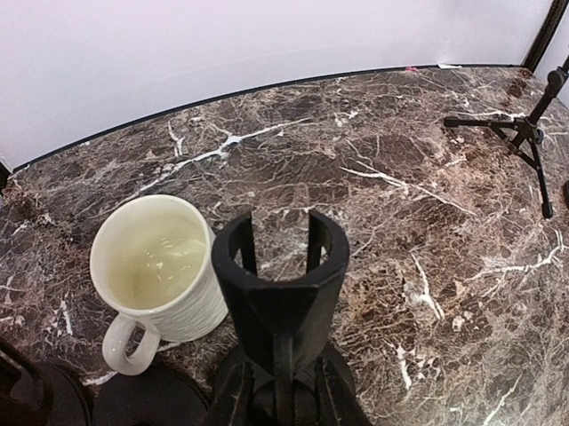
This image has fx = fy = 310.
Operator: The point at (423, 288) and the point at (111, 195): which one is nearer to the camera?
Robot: point at (423, 288)
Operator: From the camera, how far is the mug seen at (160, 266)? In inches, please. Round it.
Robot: 10
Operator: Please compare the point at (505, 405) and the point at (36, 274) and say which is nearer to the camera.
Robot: point at (505, 405)
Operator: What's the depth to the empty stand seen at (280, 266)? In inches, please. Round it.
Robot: 11
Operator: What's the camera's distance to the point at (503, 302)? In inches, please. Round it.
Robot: 10
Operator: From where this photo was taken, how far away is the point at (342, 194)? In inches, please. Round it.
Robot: 12
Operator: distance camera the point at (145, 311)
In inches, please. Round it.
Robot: 7
